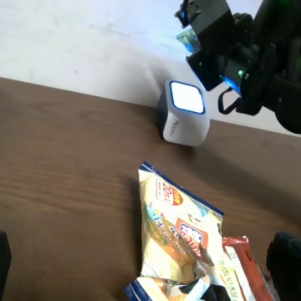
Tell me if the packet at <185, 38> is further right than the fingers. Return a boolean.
true
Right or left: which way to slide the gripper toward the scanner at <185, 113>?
Right!
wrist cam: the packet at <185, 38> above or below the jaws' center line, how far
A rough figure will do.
47 mm up in the wrist view.
